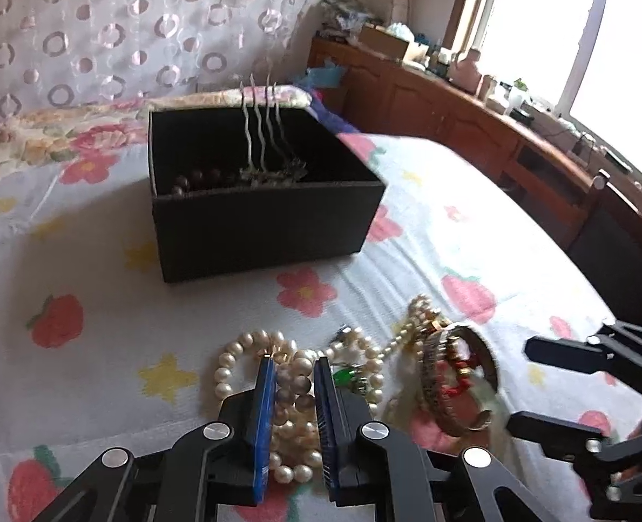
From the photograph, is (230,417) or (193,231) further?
(193,231)

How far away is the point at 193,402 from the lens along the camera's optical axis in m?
0.127

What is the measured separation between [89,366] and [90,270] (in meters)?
0.064

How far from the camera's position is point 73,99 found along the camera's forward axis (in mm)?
1307

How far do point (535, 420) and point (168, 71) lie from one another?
2.097 metres

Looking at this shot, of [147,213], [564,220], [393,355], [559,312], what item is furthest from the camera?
[564,220]

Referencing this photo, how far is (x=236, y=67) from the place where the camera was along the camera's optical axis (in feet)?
5.744

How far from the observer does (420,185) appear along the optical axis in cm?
33.2

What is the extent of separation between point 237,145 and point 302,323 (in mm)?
150

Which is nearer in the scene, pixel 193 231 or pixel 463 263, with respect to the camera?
pixel 193 231

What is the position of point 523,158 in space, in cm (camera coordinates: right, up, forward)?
(81.4, 42.1, 110.8)

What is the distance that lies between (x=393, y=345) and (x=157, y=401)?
0.122 m

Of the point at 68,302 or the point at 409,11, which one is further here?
the point at 409,11

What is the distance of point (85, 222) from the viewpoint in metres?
0.186

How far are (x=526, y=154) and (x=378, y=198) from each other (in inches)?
49.80

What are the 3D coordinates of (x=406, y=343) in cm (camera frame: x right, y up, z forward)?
(4.8, -4.5, 17.8)

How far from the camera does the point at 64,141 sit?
73.1 cm

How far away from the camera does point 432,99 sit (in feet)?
4.457

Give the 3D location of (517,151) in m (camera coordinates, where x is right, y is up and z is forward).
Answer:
(0.775, 0.441, 1.095)

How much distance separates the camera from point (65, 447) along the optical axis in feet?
0.302

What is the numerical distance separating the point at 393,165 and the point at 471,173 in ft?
0.454

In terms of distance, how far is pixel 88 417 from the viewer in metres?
0.106

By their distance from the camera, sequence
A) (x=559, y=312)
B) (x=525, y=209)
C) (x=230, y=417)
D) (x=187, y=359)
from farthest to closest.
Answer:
(x=525, y=209), (x=559, y=312), (x=187, y=359), (x=230, y=417)
